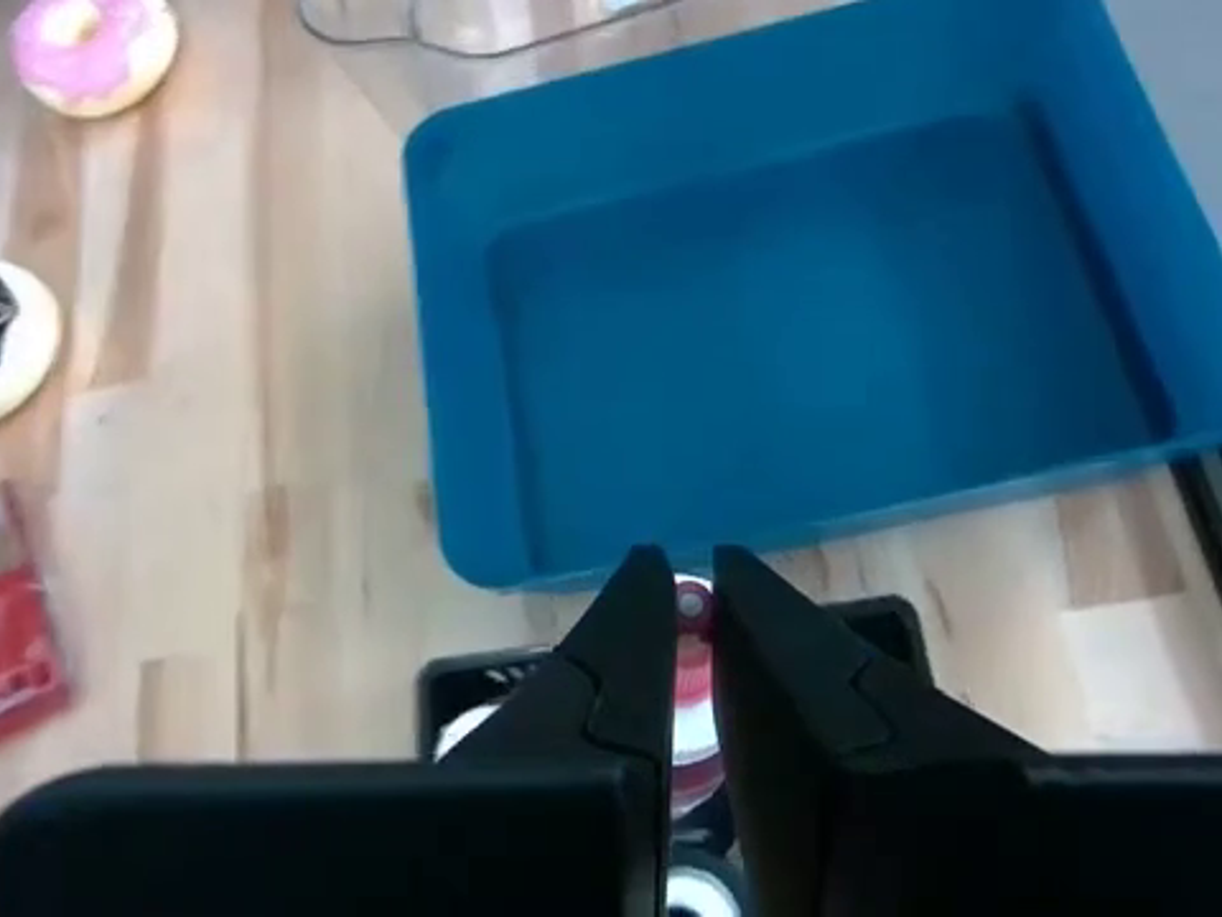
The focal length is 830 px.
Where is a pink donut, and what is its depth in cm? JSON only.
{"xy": [90, 47], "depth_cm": 41.6}
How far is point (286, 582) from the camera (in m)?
0.336
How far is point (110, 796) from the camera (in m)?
0.033
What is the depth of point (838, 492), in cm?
30.8
